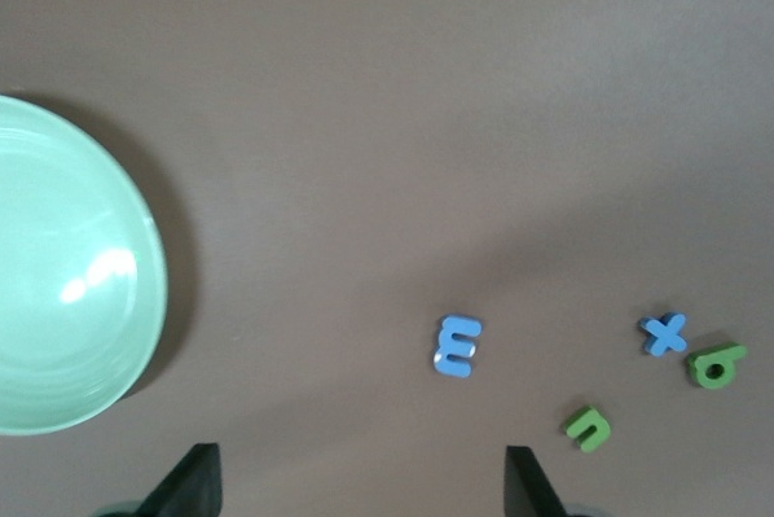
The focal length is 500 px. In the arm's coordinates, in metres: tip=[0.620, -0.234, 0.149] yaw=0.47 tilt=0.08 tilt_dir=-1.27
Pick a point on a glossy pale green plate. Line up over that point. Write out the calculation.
Glossy pale green plate: at (71, 285)
Where the gripper would land: (380, 343)
Error right in the image: about -0.190 m
Error up in the image: about 0.041 m
Image right, in the arm's axes = (cos(yaw), sin(yaw)) = (cos(0.47), sin(0.47)) = (0.892, 0.453)
Image up, in the arm's axes = (-sin(yaw), cos(yaw)) = (-0.453, 0.892)
Move = error right * image right + error up * image up = -0.190 * (0.892, 0.453) + 0.041 * (-0.453, 0.892) = (-0.188, -0.049) m
Target = tip + move = (0.620, -0.234) + (-0.188, -0.049) = (0.432, -0.283) m
Distance to move = sqrt((-0.188)^2 + (-0.049)^2) = 0.194 m
Lined up before moving (within 0.02 m)? 0.194 >= 0.02, so no
